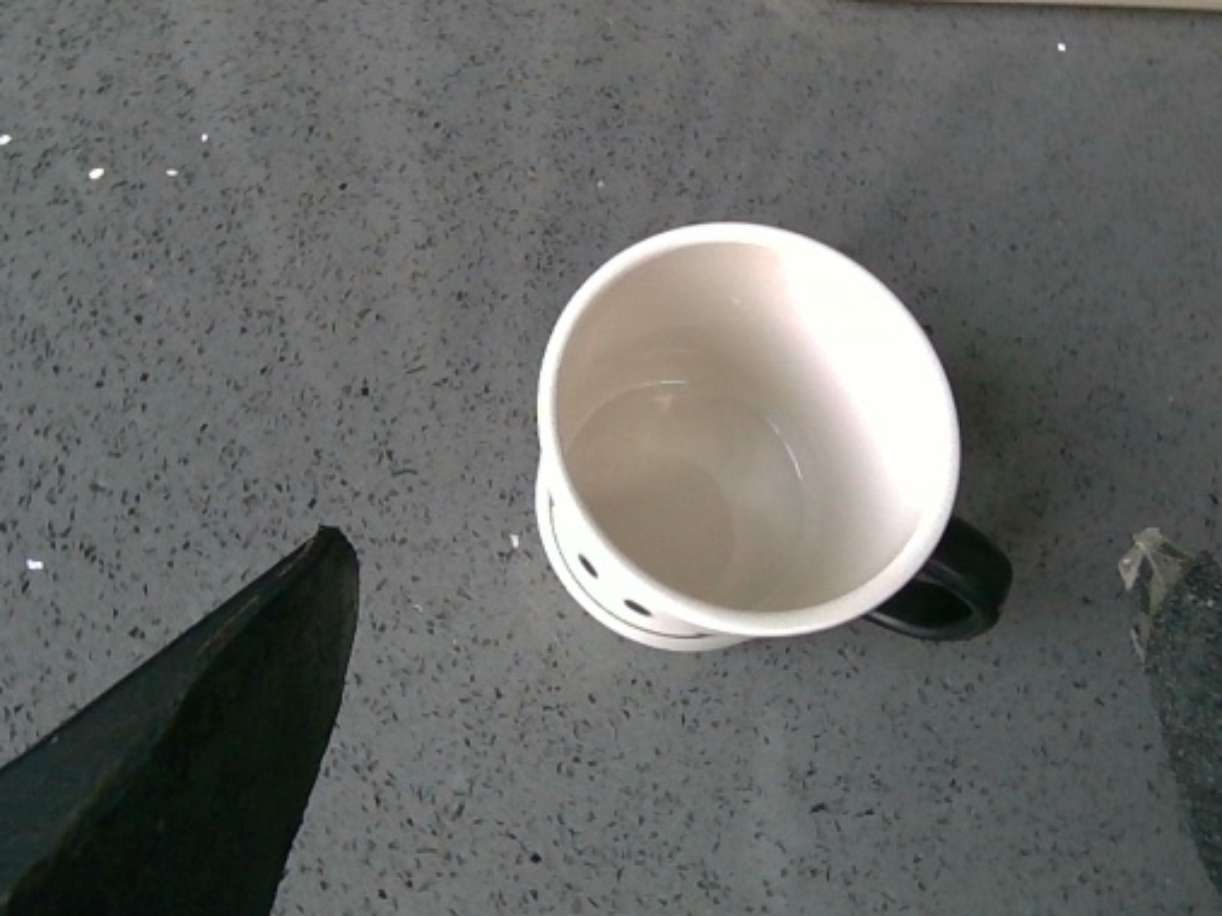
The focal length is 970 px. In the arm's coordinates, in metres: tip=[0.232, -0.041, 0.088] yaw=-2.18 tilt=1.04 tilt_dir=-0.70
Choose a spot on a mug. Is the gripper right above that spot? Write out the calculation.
Mug: at (745, 480)
Spot straight below the gripper: (556, 762)
Offset right in the picture ≈ 0.049 m
Offset up in the picture ≈ 0.077 m
Picture right, in the arm's axes = (cos(yaw), sin(yaw)) = (cos(-2.18), sin(-2.18)) = (-0.572, -0.820)
Picture up, in the arm's axes = (-sin(yaw), cos(yaw)) = (0.820, -0.572)
Move = offset right × picture right + offset up × picture up = 0.049 × (-0.572, -0.820) + 0.077 × (0.820, -0.572) = (0.035, -0.084) m
Goal = tip + move = (0.232, -0.041) + (0.035, -0.084) = (0.267, -0.125) m
Length of the move = √(0.035² + (-0.084)²) = 0.091 m
Lined up (within 0.02 m)? 0.091 ≥ 0.02, so no
